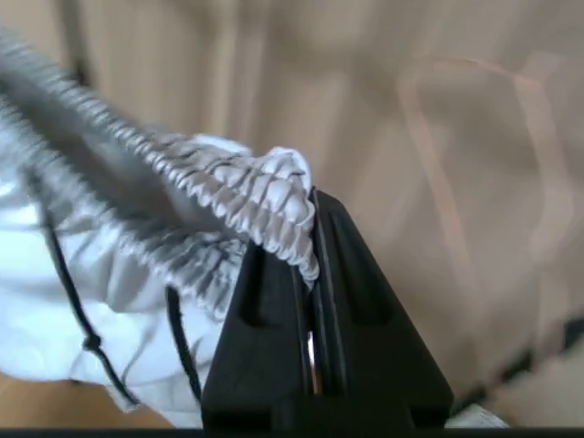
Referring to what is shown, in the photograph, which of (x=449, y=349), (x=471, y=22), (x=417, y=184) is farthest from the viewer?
(x=449, y=349)

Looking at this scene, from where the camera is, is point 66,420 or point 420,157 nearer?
point 420,157

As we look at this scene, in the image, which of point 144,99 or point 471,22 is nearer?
point 471,22

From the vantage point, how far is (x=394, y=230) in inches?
29.77

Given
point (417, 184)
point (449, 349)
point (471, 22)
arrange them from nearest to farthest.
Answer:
point (471, 22) → point (417, 184) → point (449, 349)

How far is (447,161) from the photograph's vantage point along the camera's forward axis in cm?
62.6

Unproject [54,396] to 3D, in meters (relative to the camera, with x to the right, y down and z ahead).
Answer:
(-0.598, 0.446, 0.952)

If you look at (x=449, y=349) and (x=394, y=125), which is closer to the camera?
(x=394, y=125)

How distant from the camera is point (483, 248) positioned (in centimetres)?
70.6

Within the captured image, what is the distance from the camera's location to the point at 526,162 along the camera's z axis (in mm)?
583

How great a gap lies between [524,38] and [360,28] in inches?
7.86

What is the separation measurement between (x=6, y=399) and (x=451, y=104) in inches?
45.93

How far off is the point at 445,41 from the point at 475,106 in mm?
100

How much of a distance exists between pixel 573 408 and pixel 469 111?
0.767 metres

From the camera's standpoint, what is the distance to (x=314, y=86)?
2.068ft

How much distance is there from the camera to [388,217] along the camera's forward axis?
742mm

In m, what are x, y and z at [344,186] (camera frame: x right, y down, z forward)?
(0.097, -0.059, 0.740)

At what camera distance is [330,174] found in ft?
2.406

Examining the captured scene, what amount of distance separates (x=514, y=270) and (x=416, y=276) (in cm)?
17.3

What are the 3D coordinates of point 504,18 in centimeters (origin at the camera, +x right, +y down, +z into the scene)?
(25.1, -23.8, 47.8)

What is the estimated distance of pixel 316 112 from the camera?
661 mm

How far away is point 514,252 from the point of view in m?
0.688

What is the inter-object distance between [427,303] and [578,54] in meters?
0.532
